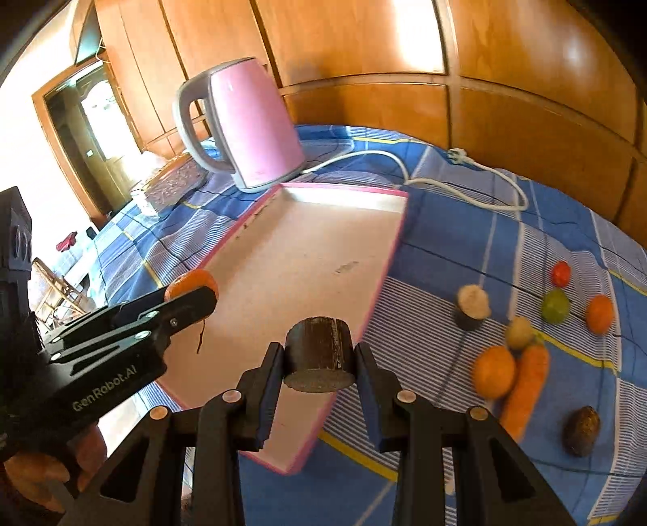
What's the camera's distance to the dark cut cylinder seen at (318,352), in millimetres? Digits only. 105
Does the surface at (444,124) appear closer to the camera than the surface at (327,266) in this picture? Yes or no? No
Please report the distance between the lens and the surface at (253,147). (in millimetres) Digits only. 353
